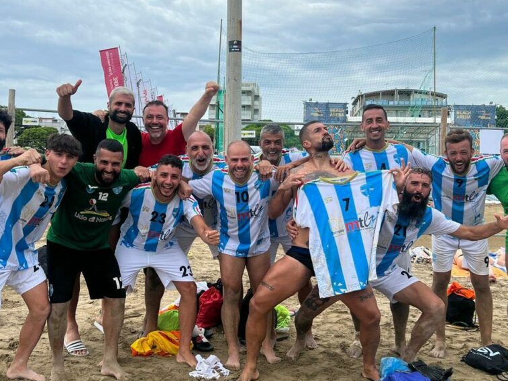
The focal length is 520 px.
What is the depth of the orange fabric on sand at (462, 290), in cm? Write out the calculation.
Opposite edges: (447, 289), (475, 294)
Physical size ≈ 35.9 cm
Size in pixels = sqrt((475 - 447)^2 + (294 - 289)^2) = 28 px
Distance = focal length * physical size / size in pixels = 520 * 35.9 / 28 = 666.7 cm
